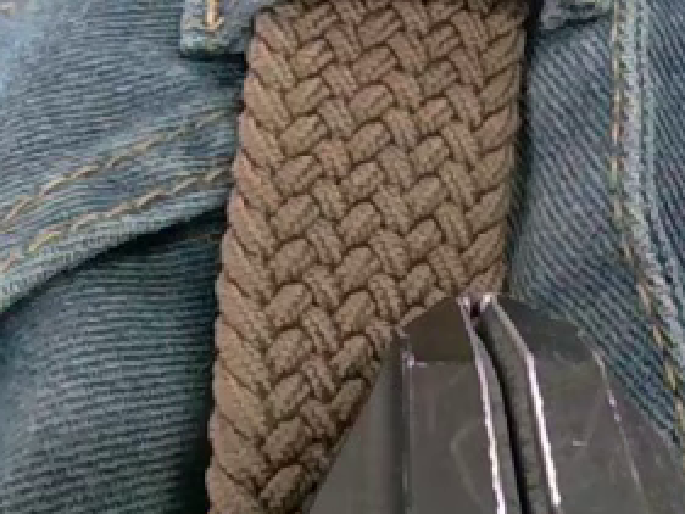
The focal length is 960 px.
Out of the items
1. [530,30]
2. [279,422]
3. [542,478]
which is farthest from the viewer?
[530,30]

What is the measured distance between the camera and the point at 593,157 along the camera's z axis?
0.101 metres

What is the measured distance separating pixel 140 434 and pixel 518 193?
45 mm

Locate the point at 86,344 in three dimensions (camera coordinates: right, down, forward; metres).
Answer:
(-0.024, 0.008, 0.092)

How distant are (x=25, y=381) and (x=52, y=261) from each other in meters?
0.012

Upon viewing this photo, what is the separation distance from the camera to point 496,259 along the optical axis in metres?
0.096

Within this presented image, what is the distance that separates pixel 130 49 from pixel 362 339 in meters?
0.047

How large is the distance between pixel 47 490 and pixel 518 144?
58mm

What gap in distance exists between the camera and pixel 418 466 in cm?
6.6

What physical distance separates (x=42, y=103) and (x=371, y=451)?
0.063 metres

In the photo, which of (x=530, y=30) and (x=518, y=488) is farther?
(x=530, y=30)

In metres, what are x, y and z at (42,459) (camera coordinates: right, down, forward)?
(-0.026, 0.018, 0.085)

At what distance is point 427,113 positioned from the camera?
0.100 meters

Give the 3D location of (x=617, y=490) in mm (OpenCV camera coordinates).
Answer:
(19, 16, 64)

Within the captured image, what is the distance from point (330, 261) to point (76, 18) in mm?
48

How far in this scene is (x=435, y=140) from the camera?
9.9cm

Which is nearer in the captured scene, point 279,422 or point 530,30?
point 279,422

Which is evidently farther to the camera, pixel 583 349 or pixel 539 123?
pixel 539 123

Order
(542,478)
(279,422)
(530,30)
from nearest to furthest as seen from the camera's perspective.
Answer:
(542,478) → (279,422) → (530,30)

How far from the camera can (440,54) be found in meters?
0.102

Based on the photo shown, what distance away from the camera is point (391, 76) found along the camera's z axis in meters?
0.102

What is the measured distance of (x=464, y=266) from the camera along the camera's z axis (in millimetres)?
95

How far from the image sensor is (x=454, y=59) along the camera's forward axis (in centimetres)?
10.3
